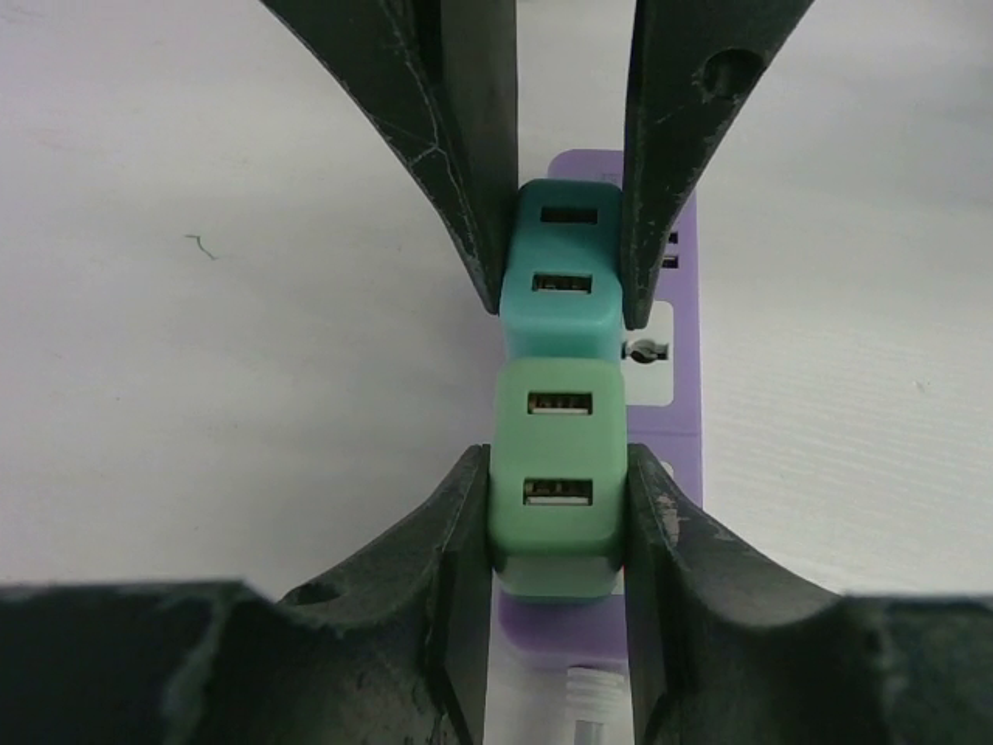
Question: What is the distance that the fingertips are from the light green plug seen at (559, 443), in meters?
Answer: 0.026 m.

